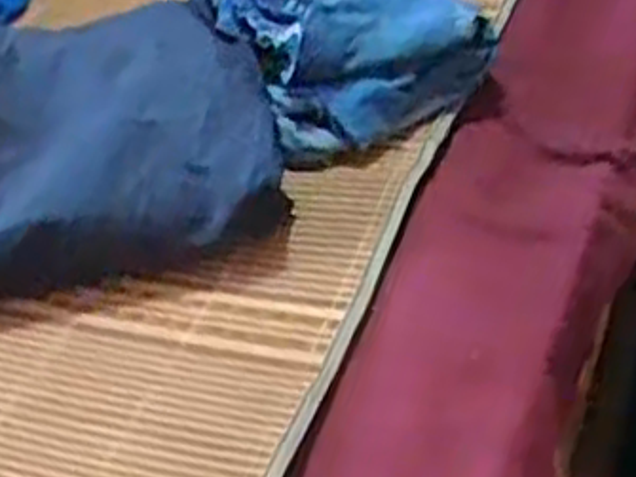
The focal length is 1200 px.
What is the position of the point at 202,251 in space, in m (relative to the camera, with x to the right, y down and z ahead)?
(-0.066, 0.008, 0.680)

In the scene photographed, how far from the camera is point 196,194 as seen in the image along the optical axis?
0.666m

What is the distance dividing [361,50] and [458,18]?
0.220 feet

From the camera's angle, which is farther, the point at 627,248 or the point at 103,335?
the point at 627,248

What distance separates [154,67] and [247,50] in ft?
0.201

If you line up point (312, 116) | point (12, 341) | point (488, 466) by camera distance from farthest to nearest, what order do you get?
point (312, 116) > point (12, 341) > point (488, 466)

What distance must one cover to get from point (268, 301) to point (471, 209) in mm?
133

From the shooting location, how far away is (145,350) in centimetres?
63.7

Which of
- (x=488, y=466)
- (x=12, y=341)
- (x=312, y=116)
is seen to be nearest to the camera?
(x=488, y=466)

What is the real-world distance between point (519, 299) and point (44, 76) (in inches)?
13.37

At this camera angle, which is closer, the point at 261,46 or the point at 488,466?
the point at 488,466

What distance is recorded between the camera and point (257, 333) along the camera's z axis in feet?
2.081

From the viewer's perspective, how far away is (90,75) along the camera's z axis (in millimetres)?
767

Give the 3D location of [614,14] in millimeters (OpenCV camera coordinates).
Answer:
(242, -183, 985)

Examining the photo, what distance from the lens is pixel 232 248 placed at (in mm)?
688

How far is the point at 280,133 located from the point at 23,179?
6.17 inches

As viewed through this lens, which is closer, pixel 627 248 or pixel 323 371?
pixel 323 371

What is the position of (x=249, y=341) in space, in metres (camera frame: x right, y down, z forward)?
(-0.036, 0.054, 0.630)

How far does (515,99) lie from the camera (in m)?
0.770

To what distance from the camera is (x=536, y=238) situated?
68.8 centimetres

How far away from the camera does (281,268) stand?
67.5 centimetres

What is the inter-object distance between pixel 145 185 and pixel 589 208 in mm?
262

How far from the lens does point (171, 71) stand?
755 millimetres
